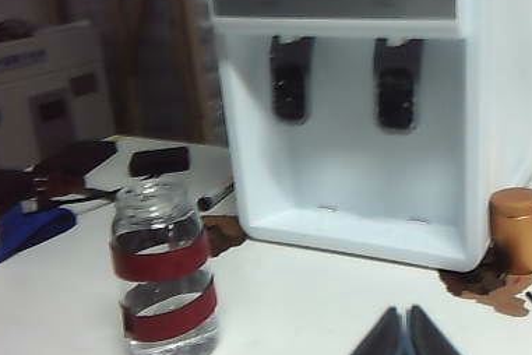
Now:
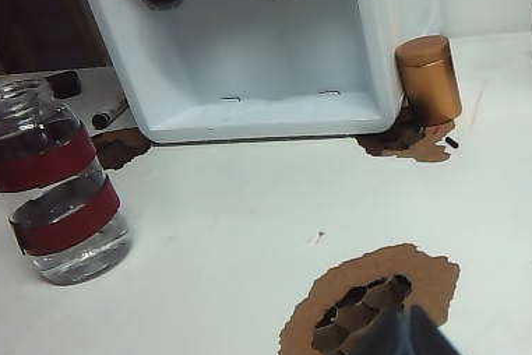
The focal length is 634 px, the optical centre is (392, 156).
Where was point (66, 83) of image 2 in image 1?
[178, 158]
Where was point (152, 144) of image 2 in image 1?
[247, 238]
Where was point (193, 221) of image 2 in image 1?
[276, 328]
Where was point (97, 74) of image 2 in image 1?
[206, 153]
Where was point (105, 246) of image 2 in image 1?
[194, 339]
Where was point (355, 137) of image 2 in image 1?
[437, 271]
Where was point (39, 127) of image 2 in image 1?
[168, 227]
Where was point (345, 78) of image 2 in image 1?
[437, 212]
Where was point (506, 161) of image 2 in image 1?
out of view
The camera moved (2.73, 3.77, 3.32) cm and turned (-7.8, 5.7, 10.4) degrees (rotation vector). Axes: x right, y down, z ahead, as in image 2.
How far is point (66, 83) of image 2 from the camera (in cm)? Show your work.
Match in image 1: (178, 158)
Lens distortion: small
With the camera's turn undone = (178, 158) rotated by (7.8, -5.7, -10.4) degrees = (100, 116)
Disparity in x = 100 − 66 = 34 px
Pixels from centre = 100 − 392 = -292 px
Depth = (focal length × move right − pixels from centre × move ahead) / disparity = (634 × 2.73 − (-292) × 3.32) / 34 = (1730.82 − (-969.44)) / 34 = 2700.26 / 34 = 79.4 cm
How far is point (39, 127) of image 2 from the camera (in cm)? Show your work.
Match in image 1: (168, 227)
Lens distortion: small
With the camera's turn undone = (168, 227) rotated by (7.8, -5.7, -10.4) degrees = (107, 188)
Disparity in x = 107 − 39 = 68 px
Pixels from centre = 107 − 392 = -285 px
Depth = (focal length × move right − pixels from centre × move ahead) / disparity = (634 × 2.73 − (-285) × 3.32) / 68 = (1730.82 − (-946.2)) / 68 = 2677.02 / 68 = 39.4 cm
